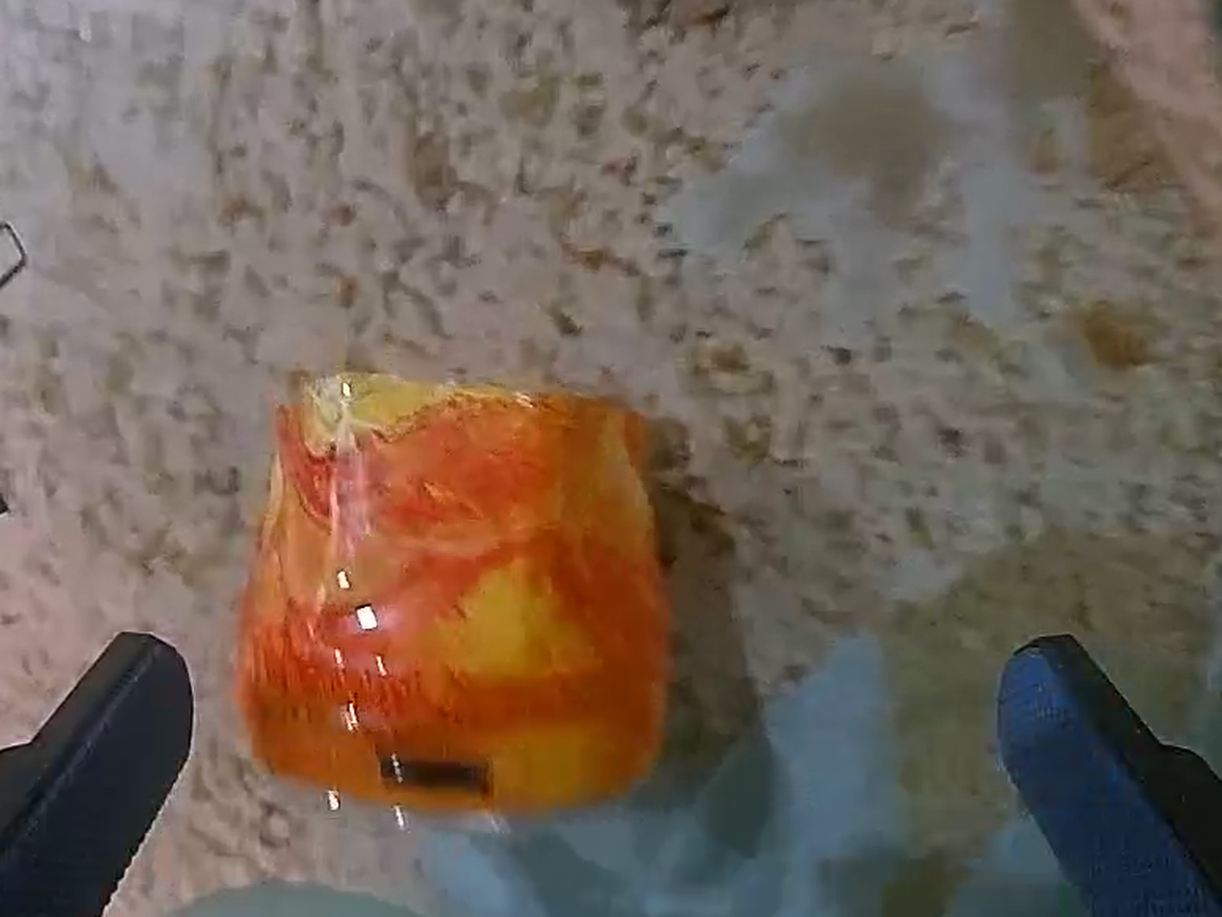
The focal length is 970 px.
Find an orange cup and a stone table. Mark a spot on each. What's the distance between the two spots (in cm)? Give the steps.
Orange cup: at (457, 599), depth ~ 11.4 cm
Stone table: at (314, 77), depth ~ 17.4 cm
Difference across the image ~ 9.2 cm
Depth difference = 17.4 - 11.4 = 6.0 cm
Straight-line distance = sqrt(difference across the image**2 + depth difference**2) = sqrt(9.2**2 + 6.0**2) = 11.0 cm
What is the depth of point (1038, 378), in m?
0.182
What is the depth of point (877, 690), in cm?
18.1
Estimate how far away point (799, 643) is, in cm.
18.0
